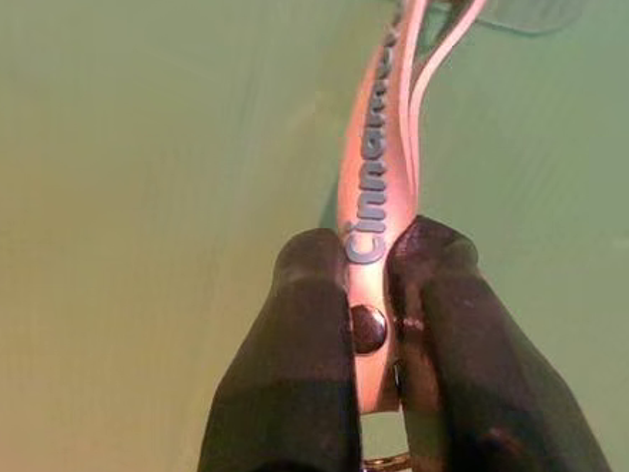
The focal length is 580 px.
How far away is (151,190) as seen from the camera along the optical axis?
0.429 ft

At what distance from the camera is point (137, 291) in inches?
6.08

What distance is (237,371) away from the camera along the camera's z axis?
2.75 inches

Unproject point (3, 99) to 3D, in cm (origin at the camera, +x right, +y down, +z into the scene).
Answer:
(-6.2, -2.8, 11.5)

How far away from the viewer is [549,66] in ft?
0.344

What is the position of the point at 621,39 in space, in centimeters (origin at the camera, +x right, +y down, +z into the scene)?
(5.6, -3.6, 10.3)

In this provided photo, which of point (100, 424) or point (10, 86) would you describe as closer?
point (10, 86)

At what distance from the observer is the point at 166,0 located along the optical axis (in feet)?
0.331

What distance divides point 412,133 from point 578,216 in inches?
2.09

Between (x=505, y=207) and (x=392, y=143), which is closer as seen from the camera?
(x=392, y=143)

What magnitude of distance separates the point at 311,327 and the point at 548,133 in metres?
0.072

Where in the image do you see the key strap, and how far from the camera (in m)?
(390, 149), 0.101 m

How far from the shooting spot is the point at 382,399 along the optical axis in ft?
0.286

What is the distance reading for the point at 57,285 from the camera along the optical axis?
0.505 feet

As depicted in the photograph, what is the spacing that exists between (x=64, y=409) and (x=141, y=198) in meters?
0.103

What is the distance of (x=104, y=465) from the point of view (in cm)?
22.1

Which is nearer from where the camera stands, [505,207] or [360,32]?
[360,32]

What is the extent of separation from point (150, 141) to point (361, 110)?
46 mm
